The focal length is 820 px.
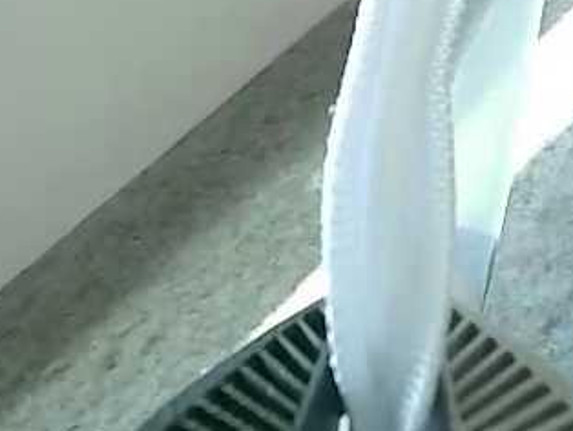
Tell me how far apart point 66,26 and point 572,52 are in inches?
12.43

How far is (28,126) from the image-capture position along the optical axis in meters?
0.549

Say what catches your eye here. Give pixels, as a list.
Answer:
- white zipper [424, 86]

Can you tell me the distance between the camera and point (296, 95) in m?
0.555

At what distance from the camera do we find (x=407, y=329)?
10.8cm

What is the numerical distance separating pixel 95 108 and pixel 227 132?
8.8cm

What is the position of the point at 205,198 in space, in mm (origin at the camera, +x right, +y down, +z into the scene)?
(-49, -11, 510)

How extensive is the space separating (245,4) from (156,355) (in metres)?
0.295

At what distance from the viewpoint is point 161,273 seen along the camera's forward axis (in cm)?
47.3

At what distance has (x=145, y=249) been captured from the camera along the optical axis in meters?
0.502

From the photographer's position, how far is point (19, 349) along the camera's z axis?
48.8 centimetres

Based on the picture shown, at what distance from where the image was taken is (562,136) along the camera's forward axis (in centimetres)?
38.0

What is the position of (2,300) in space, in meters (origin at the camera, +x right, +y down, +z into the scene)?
(-0.171, 0.051, 0.537)

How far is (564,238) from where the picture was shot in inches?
13.14

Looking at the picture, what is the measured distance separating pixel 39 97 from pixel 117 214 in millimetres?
88
